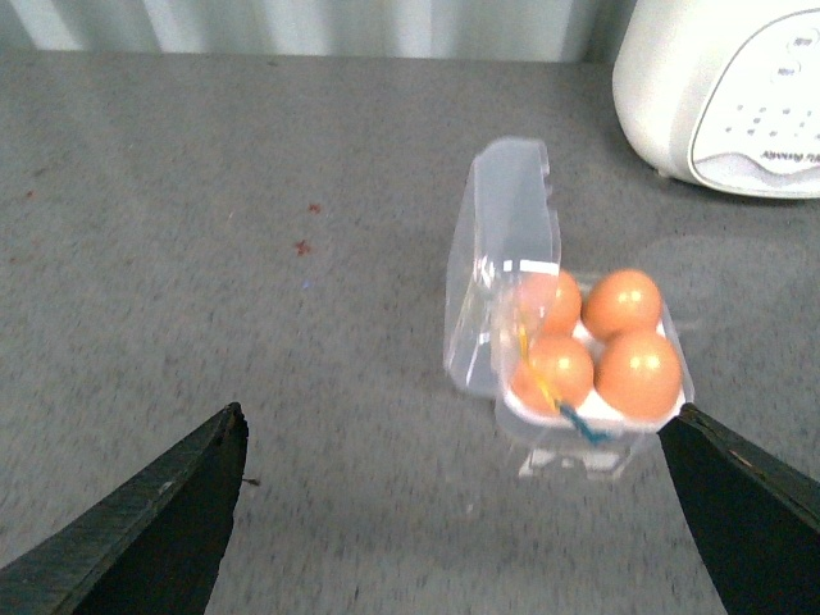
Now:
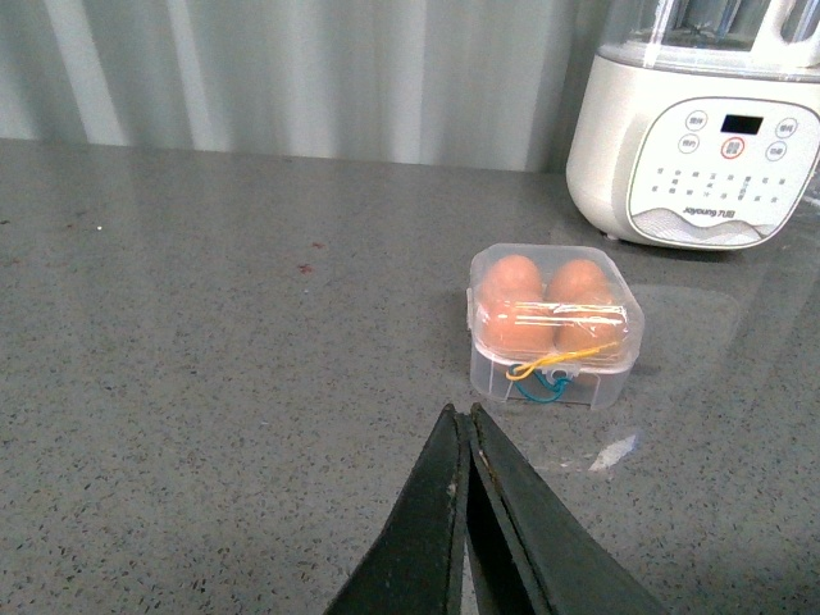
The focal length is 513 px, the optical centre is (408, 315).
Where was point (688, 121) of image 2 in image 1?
[791, 42]
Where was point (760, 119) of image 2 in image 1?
out of view
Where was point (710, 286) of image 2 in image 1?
[777, 247]
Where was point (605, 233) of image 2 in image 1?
[655, 169]
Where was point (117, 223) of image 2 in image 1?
[83, 185]
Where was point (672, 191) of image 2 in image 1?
[750, 132]
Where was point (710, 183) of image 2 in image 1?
[802, 122]
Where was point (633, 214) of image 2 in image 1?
[696, 160]
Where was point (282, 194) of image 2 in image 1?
[270, 121]
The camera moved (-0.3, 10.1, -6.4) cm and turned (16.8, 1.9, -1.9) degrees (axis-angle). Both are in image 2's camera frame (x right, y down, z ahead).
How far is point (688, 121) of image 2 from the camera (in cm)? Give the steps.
In image 1: (791, 42)
Lens distortion: small
Corrected for the turn = (791, 42) rotated by (-16.8, -1.9, 1.9) degrees = (736, 228)
Shift in y = 228 - 121 = 107 px
Pixels from centre = 228 - 315 = -87 px
Depth = (focal length * move down - pixels from centre * move ahead) / shift = (513 * 10.1 - (-87) * (-6.4)) / 107 = (5181.3 - 556.8) / 107 = 4624.5 / 107 = 43.2 cm
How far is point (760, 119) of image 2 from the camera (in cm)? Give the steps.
In image 1: out of view, so can't triangulate
Depth by eye ≈ 42.2 cm
